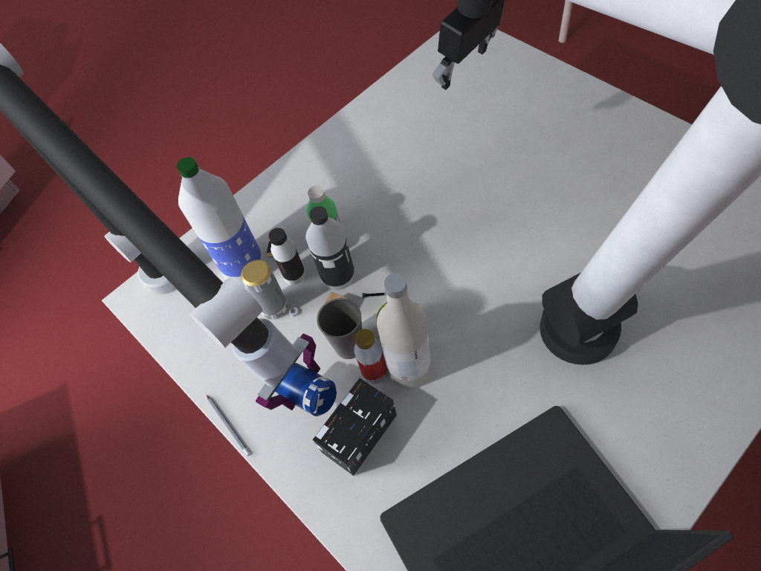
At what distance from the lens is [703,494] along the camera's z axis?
923 millimetres

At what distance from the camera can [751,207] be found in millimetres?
1170

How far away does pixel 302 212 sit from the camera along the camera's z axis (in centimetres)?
128.1

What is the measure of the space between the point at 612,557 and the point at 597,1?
2.431 feet

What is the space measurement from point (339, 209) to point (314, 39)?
1504 millimetres

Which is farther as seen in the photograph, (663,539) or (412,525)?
(412,525)

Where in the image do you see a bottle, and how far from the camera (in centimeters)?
(403, 336), 88.9 centimeters

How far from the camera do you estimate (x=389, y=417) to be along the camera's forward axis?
3.288ft

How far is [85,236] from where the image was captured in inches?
82.79

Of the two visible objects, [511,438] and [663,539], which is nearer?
[663,539]

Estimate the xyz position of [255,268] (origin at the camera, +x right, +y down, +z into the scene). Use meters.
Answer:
(-0.218, -0.029, 1.058)

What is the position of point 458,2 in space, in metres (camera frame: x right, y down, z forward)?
(0.115, -0.413, 0.891)

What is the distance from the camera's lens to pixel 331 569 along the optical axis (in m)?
1.485

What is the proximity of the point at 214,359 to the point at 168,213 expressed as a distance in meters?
1.142

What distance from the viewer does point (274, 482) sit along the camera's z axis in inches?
39.46

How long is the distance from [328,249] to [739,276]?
2.429 feet

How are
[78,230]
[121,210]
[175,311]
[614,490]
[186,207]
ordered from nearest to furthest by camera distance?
[121,210], [614,490], [186,207], [175,311], [78,230]

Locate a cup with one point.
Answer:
(340,323)

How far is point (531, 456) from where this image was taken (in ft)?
3.172
